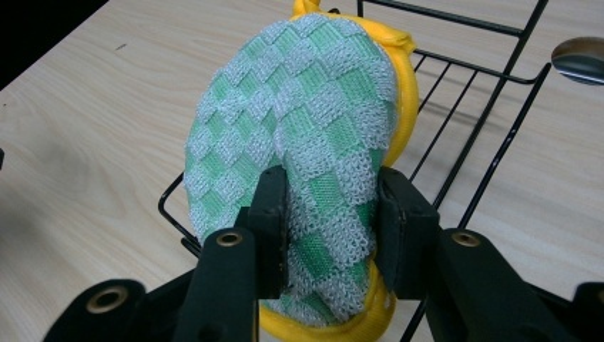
Do you think point (476, 30) or point (399, 251) is closer to the camera? Use a full sentence.

Weighing point (476, 30) against point (399, 251) for camera distance, the nearer is point (399, 251).

What's farther from the viewpoint: point (442, 109) or point (372, 177)? Use a full sentence.

Of point (442, 109) and point (372, 177), the more remote from the camera is point (442, 109).

In terms of depth, which comes first from the camera: point (140, 244) or point (342, 327)? Use a full sentence.

Comparing point (140, 244) with point (342, 327), the nearer to the camera is point (342, 327).

quick q: point (64, 295) under 16 cm from the cam? (Y/N)

N

Distance from point (372, 177) to point (476, 30), in cm? Use a full sentence.

The Euclidean distance from point (476, 30) to point (372, 177) measures 25.2 cm.

Tell me the distance between point (442, 109) and point (399, 251). (Unit: cm) Use a full sentence.

Measured in 3D, the distance from point (442, 109) to point (399, 251) is 19.1 cm.

